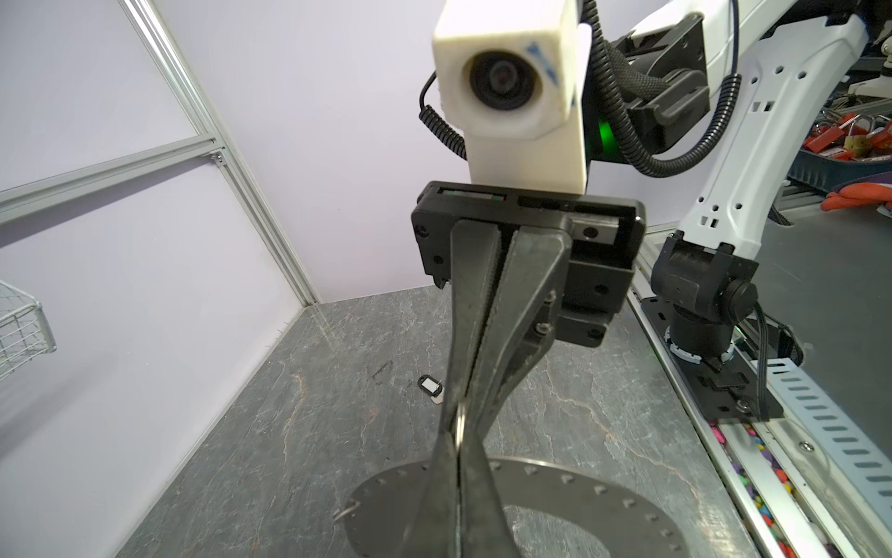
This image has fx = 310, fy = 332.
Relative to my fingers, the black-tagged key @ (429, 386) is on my left.
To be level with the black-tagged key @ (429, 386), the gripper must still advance 29.9 centimetres.
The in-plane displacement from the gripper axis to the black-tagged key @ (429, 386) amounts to 3.1 centimetres left and 27.5 centimetres down.
